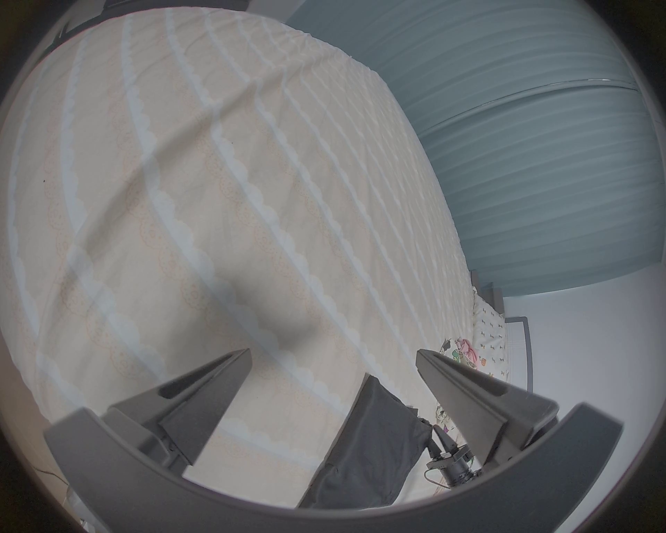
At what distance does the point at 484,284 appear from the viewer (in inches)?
56.48

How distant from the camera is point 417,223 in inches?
18.06

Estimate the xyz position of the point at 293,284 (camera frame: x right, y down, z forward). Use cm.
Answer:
(-3.9, 1.7, 17.6)

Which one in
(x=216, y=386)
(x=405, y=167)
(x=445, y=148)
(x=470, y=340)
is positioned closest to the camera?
(x=216, y=386)

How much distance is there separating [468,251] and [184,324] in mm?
1820

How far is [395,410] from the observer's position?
0.244 metres

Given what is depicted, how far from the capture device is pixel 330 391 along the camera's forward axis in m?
0.182

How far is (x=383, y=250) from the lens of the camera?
1.000 ft

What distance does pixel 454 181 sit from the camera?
111.4cm

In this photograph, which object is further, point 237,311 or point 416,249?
point 416,249

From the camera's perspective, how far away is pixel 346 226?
0.246 m

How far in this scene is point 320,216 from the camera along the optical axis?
0.705 feet

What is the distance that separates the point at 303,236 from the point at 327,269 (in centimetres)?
4.7

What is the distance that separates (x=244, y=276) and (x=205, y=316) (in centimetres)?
4.6

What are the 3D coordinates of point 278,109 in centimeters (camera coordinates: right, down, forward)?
(-7.4, -21.5, 19.2)

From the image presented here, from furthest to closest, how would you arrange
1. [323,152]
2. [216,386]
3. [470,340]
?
[470,340]
[323,152]
[216,386]

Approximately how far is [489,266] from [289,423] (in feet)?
6.175

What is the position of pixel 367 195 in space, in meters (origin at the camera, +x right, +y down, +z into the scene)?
(0.062, -0.125, 0.300)

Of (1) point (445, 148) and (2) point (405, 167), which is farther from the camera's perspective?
(1) point (445, 148)

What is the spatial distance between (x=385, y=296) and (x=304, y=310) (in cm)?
15.6

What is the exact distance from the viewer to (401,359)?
29.9 cm

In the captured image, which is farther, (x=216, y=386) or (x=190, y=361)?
(x=190, y=361)

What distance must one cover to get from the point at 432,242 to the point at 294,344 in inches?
21.25
